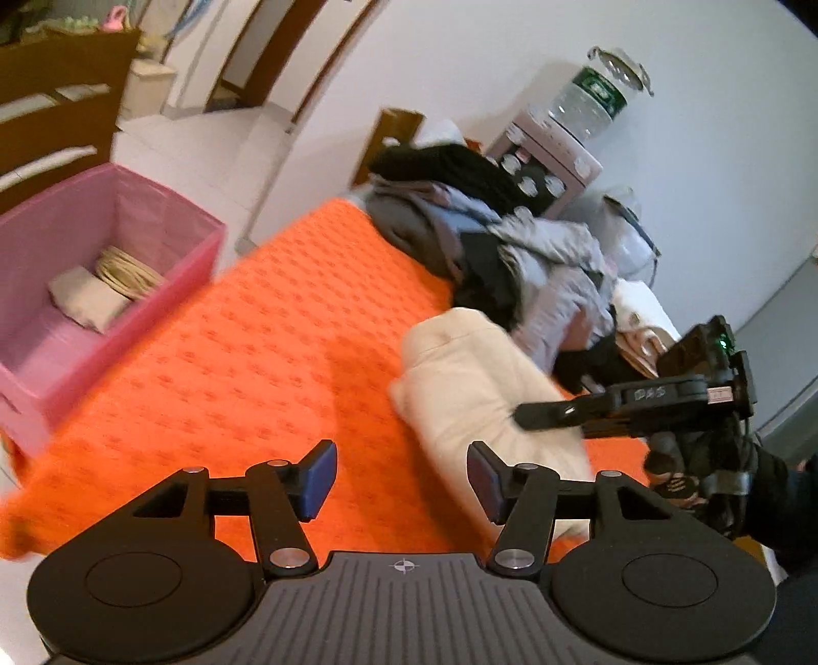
Prompt: Tell me how far it is between the grey garment at <404, 227> and the pink fabric bin at <140, 222>.
Response: approx. 46.2 cm

Prompt: Can you estimate how wide the grey garment at <404, 227> actually is?
Response: approx. 6.1 cm

Prompt: depth from camera for the pink fabric bin at <140, 222>
Response: approx. 52.3 cm

